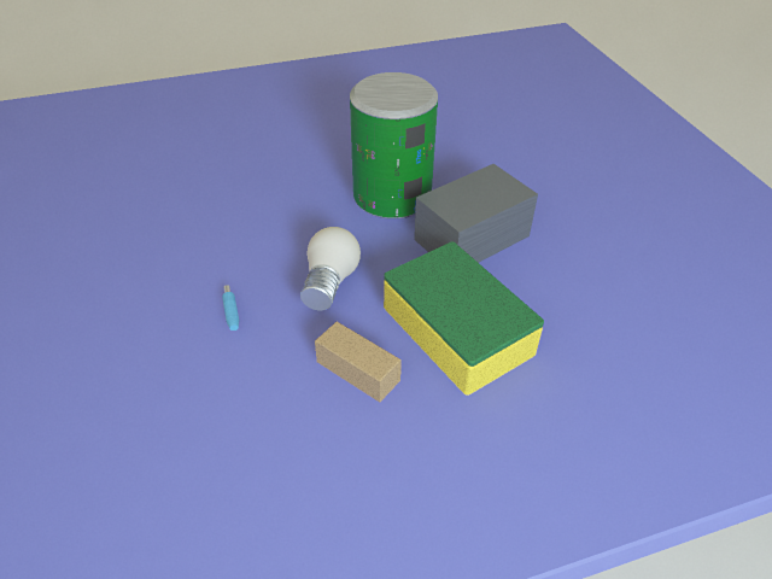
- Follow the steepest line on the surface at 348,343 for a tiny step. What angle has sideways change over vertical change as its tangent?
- roughly 90°
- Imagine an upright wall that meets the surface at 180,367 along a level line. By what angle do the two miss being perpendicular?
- roughly 0°
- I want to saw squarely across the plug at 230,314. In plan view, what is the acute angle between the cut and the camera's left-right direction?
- roughly 17°
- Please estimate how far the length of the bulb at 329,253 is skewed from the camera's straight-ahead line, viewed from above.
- roughly 11°
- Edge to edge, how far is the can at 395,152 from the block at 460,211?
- roughly 2.4 cm
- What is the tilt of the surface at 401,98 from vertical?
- roughly 90°
